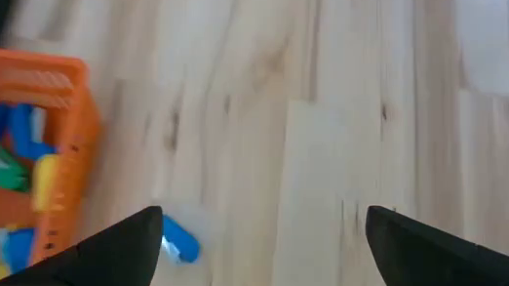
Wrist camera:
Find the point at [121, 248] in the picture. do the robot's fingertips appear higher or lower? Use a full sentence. The robot's fingertips are higher in the picture.
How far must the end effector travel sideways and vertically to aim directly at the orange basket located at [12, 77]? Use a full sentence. In the plane normal to the approach direction, the tool must move to align with the orange basket by 15.2 cm left and 3.9 cm up.
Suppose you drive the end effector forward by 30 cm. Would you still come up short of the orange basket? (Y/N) N
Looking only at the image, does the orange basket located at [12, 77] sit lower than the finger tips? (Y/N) N.
